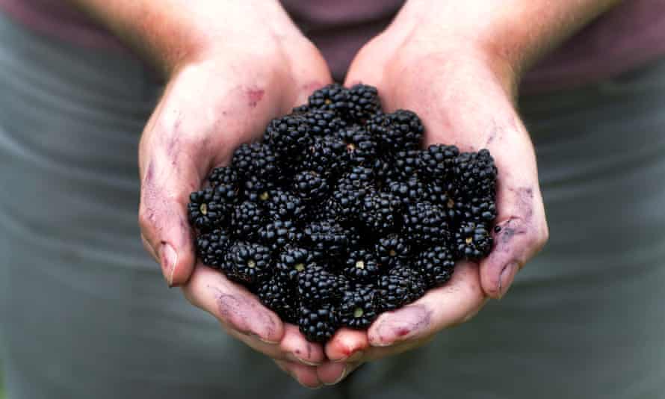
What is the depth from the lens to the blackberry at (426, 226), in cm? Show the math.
Edges: (403, 225), (448, 225)
Real span parallel to the image plane ≈ 2.0 cm
Span in the image = 448 − 403 = 45 px
Focal length ≈ 1980 px
Depth = focal length × real span ÷ span in the image = 1980 × 2.0 ÷ 45 = 88.0 cm
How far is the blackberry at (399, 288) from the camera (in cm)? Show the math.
Edges: (377, 298), (422, 276)
Real span parallel to the image plane ≈ 2.1 cm
Span in the image = √((422 − 377)² + (298 − 276)²) = 50 px
Depth = focal length × real span ÷ span in the image = 1980 × 2.1 ÷ 50 = 83.2 cm
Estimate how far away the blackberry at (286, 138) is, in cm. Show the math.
Edges: (263, 136), (311, 136)
Real span parallel to the image plane ≈ 2.1 cm
Span in the image = 311 − 263 = 48 px
Depth = focal length × real span ÷ span in the image = 1980 × 2.1 ÷ 48 = 86.6 cm
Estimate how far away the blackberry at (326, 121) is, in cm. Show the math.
Edges: (307, 125), (344, 120)
Real span parallel to the image plane ≈ 1.7 cm
Span in the image = √((344 − 307)² + (125 − 120)²) = 37 px
Depth = focal length × real span ÷ span in the image = 1980 × 1.7 ÷ 37 = 91.0 cm
